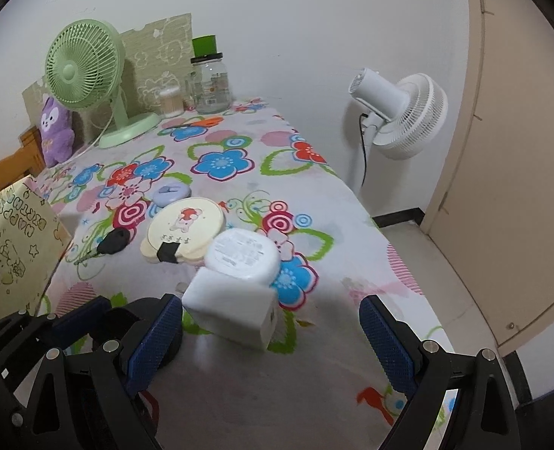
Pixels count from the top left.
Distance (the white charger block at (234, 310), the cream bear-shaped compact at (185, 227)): 11.2 cm
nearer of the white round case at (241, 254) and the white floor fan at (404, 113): the white round case
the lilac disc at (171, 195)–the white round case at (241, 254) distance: 12.3 cm
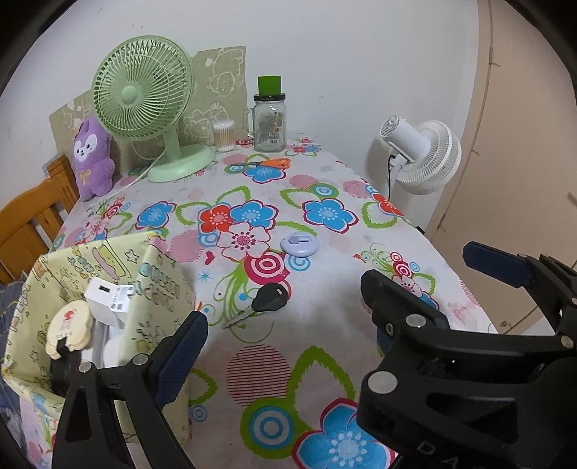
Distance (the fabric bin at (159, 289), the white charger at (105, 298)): 7.8 cm
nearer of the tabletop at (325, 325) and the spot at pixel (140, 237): the spot at pixel (140, 237)
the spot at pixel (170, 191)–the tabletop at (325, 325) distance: 37.5 cm
